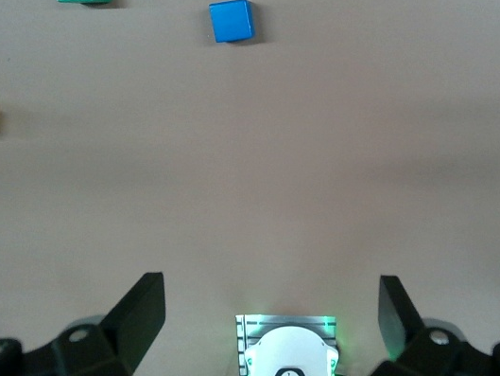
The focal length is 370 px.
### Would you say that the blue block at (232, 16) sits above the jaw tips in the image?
Yes.

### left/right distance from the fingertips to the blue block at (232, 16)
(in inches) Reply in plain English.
3.0 inches left, roughly.

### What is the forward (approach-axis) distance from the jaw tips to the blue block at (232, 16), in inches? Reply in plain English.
13.5 inches more.

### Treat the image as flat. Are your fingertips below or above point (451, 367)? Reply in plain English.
The fingertips appear above point (451, 367) in the image.

